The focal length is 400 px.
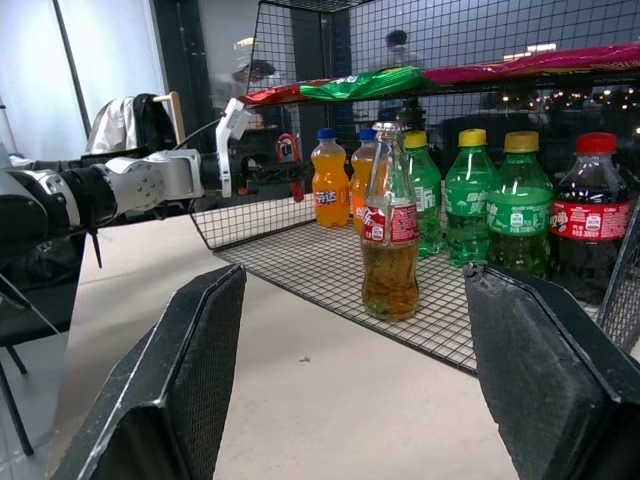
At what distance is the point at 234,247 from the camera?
23.36 inches

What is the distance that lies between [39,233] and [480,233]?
43.1 cm

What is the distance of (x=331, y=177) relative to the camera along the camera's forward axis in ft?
2.06

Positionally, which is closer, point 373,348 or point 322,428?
point 322,428

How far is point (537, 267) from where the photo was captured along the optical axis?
40.0 centimetres

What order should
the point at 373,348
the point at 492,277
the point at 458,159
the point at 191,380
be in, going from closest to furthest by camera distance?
the point at 191,380, the point at 492,277, the point at 373,348, the point at 458,159

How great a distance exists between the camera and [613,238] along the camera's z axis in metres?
0.34

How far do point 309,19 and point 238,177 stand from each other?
559mm

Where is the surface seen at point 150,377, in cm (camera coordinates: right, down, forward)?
(-2.6, 2.1, 6.1)

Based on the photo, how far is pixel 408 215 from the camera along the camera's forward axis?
1.137 ft

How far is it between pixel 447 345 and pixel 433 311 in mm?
60

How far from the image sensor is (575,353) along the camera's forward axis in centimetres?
6.3

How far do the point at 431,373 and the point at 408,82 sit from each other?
0.25 m

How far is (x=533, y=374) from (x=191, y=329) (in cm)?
6.1

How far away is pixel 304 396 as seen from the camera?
0.28 metres

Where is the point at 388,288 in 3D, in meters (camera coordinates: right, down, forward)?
(0.066, 0.045, 0.361)

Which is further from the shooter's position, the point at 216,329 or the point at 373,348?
the point at 373,348

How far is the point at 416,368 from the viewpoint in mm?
308

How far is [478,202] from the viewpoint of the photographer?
0.43 metres

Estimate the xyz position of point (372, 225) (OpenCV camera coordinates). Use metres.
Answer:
(0.051, -0.012, 0.354)

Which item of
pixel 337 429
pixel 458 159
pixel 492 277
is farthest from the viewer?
pixel 458 159

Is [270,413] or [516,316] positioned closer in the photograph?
[516,316]

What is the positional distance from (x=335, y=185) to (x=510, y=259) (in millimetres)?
299
